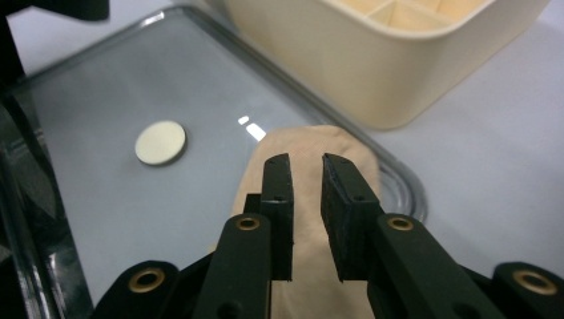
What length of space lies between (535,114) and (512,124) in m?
0.02

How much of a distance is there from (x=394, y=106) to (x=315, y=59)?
57 millimetres

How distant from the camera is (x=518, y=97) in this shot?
0.19m

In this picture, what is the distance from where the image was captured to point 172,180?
184 millimetres

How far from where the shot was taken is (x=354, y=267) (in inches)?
2.82

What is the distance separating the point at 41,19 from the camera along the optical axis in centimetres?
30.8

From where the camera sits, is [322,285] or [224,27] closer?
[322,285]

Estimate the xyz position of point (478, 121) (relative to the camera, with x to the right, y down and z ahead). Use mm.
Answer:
(127, -24, 184)

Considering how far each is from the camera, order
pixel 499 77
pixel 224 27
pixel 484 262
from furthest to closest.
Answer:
pixel 224 27, pixel 499 77, pixel 484 262

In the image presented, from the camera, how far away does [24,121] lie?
0.23 metres

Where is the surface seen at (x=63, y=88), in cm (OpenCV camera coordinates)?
(-18.6, -6.1, 24.4)

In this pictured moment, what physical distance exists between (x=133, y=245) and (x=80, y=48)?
0.711 ft

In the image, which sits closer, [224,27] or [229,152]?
[229,152]

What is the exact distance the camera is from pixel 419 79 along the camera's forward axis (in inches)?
5.72

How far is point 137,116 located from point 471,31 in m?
0.22

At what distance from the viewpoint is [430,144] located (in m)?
0.18

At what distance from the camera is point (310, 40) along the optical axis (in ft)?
0.57

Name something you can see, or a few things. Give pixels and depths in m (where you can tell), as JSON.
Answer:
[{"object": "beige sock", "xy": [313, 141]}, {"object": "shiny metal tray", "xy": [100, 93], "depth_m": 0.236}, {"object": "small white disc", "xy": [160, 142], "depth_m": 0.195}]
